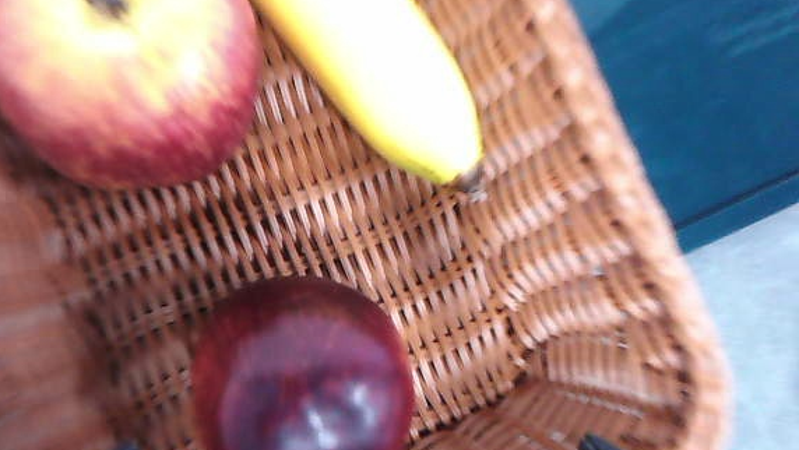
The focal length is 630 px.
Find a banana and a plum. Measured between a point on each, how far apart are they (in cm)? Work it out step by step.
Banana: at (375, 64), depth ≈ 18.4 cm
Plum: at (303, 386), depth ≈ 15.3 cm
Gap in the image plane ≈ 9.1 cm
Depth gap = 18.4 − 15.3 = 3.1 cm
Straight-line distance = √(gap in the image plane² + depth gap²) = √(9.1² + 3.1²) = 9.6 cm
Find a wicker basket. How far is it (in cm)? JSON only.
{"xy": [563, 319], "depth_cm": 20.8}
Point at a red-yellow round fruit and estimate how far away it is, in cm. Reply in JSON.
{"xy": [115, 73], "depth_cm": 14.8}
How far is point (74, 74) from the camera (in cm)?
14.7
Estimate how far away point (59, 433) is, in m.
0.174
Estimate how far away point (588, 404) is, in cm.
20.0
